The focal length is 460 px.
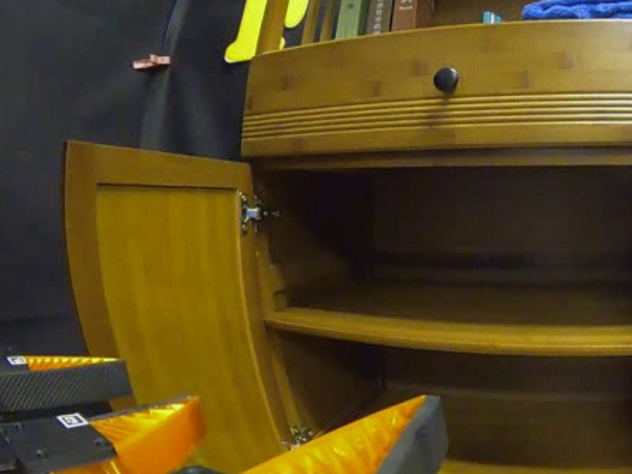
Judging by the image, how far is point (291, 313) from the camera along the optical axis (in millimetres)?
368

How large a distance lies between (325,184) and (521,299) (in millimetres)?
220

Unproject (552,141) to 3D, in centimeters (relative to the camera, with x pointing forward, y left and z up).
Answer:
(21.7, -12.7, 6.0)

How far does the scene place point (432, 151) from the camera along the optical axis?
257 mm

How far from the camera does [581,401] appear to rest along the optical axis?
17.61 inches

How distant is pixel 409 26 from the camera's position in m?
0.377

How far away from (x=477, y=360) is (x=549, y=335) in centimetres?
25.2

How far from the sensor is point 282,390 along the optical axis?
36.3cm

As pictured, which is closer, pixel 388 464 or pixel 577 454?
pixel 388 464

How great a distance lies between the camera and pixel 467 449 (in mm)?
403

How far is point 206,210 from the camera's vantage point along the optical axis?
0.297 meters

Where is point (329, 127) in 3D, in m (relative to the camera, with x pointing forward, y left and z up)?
(0.283, -0.006, 0.077)

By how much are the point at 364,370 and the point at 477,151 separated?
34.5cm

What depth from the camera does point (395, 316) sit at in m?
0.353

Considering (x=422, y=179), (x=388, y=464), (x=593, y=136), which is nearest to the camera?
(x=388, y=464)

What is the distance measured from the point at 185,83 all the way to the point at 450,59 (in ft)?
1.619

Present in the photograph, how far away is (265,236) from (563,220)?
1.020 feet

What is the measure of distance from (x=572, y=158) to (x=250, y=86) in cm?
22.9

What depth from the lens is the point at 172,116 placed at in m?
0.632

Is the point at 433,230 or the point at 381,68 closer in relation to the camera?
the point at 381,68

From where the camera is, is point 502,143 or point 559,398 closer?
point 502,143

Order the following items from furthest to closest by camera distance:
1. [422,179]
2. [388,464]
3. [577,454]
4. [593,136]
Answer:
1. [422,179]
2. [577,454]
3. [593,136]
4. [388,464]

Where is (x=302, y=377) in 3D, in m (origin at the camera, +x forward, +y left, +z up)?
(0.389, 0.022, -0.136)
